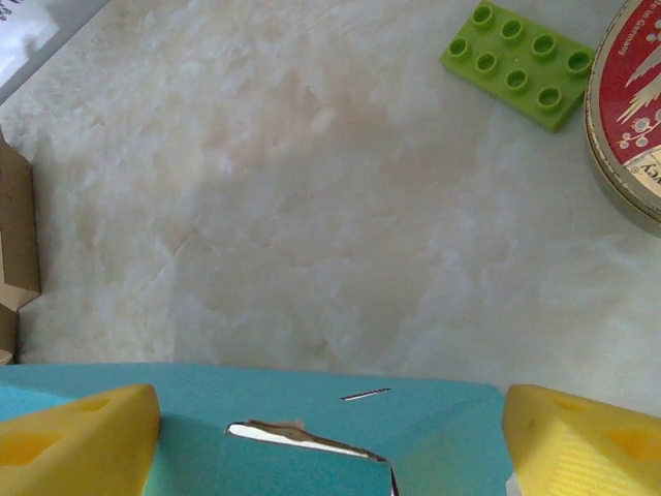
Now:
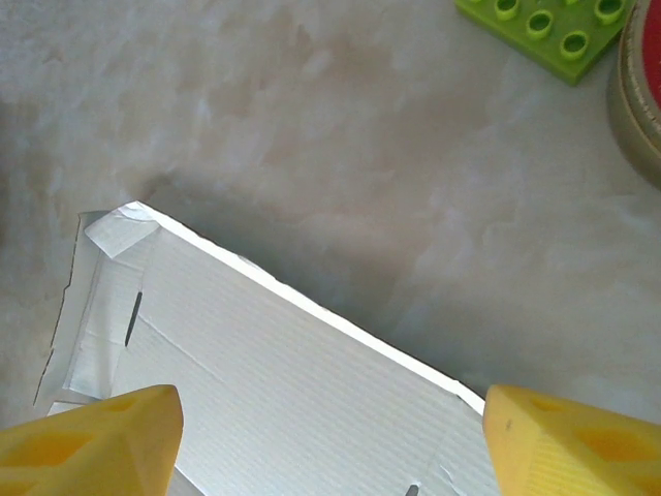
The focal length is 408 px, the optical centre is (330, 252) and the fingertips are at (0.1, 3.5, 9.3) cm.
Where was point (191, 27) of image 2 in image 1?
[213, 91]
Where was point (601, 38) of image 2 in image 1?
[573, 92]
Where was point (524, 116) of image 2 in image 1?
[511, 162]
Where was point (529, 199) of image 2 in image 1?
[520, 240]
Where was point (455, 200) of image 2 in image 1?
[453, 243]
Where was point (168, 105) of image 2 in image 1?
[195, 162]
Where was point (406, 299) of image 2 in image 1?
[411, 338]
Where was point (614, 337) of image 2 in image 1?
[608, 372]
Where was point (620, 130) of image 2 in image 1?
[597, 175]
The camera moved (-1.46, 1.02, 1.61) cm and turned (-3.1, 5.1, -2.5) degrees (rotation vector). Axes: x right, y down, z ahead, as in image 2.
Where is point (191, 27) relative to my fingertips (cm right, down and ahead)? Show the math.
Match in image 1: (213, 91)
Lens distortion: small, but there's too little parallax to triangulate reliably
Depth by eye ≈ 26.0 cm
Right of the camera ≈ -9.0 cm
Down from the camera ≈ -14.5 cm
From the fingertips = (right, down, depth) − fingertips = (-9.0, -14.5, 26.0) − (0.1, 3.5, 9.3) = (-9.1, -18.0, 16.7) cm
Between the fingers? no
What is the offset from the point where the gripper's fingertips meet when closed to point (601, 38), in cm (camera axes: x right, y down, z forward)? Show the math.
Match in image 1: (573, 92)
Lens distortion: small
With the camera's turn undone = (573, 92) rotated by (3.1, -5.1, 2.5) degrees = (538, 84)
Shift in x = 538 − 601 = -63 px
Pixels from centre = 538 − 330 = 208 px
Depth = (focal length × move right − pixels from centre × move ahead) ÷ shift = (408 × (-1.46) − 208 × 1.61) ÷ (-63) = (-595.68 − 334.88) ÷ (-63) = -930.56 ÷ (-63) = 14.8 cm
Right of the camera ≈ 10.0 cm
Down from the camera ≈ -7.9 cm
From the fingertips = (right, down, depth) − fingertips = (10.0, -7.9, 14.8) − (0.1, 3.5, 9.3) = (9.9, -11.4, 5.5) cm
Between the fingers? no
